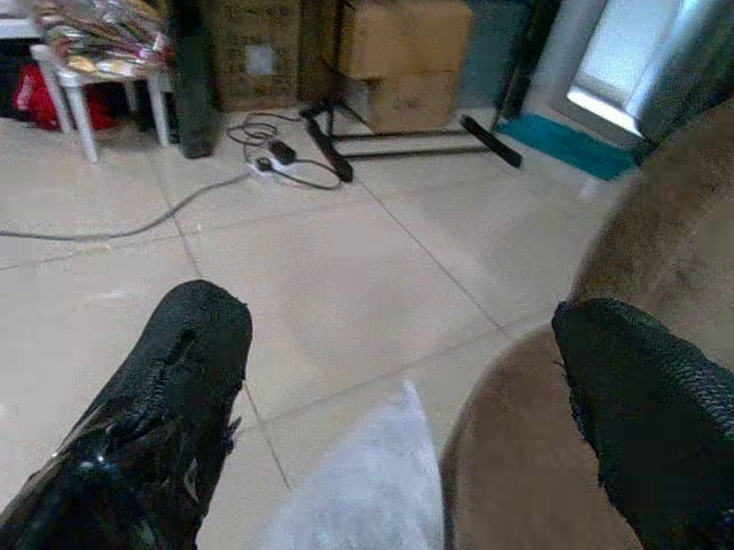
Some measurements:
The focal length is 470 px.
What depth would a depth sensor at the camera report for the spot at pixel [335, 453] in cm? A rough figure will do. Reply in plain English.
39 centimeters from the camera.
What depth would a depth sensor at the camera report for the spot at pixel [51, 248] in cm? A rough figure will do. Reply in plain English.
101 centimeters from the camera.
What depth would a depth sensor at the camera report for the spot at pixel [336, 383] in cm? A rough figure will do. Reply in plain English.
85 centimeters from the camera.
